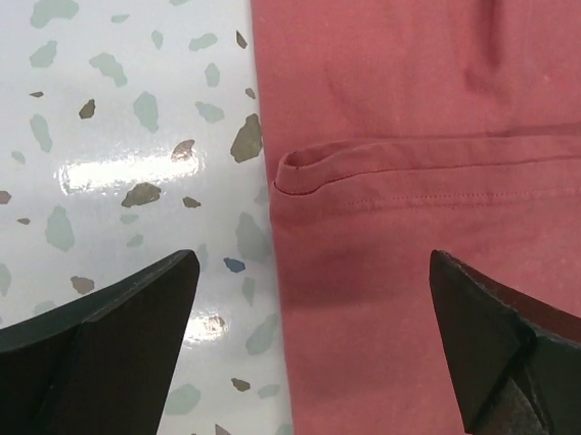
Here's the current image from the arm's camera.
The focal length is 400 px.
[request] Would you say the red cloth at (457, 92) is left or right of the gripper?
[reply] right
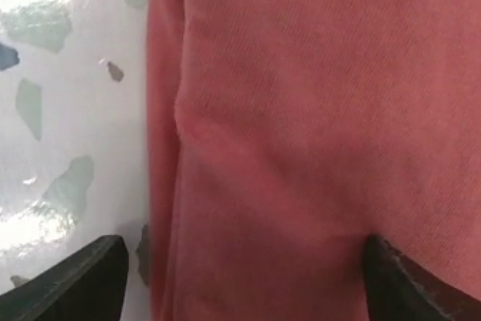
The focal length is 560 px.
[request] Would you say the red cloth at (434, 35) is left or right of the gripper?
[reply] right
